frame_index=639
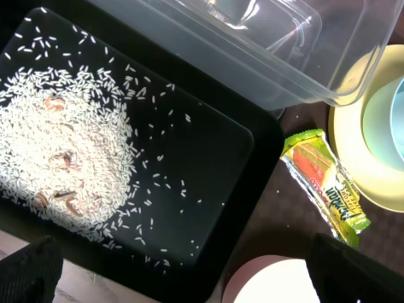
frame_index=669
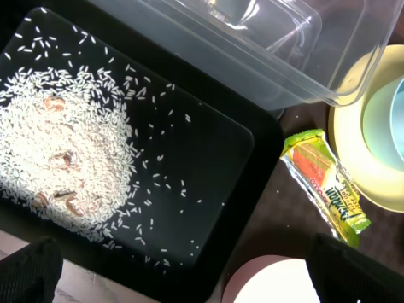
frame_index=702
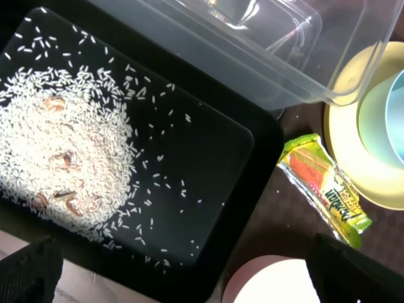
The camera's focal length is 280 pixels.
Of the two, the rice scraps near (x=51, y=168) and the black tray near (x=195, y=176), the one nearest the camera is the rice scraps.
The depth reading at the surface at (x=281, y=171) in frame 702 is 30.0 cm.
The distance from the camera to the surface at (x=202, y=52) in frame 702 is 22.1 cm.
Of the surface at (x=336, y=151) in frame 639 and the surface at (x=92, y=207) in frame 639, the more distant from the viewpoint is the surface at (x=336, y=151) in frame 639.
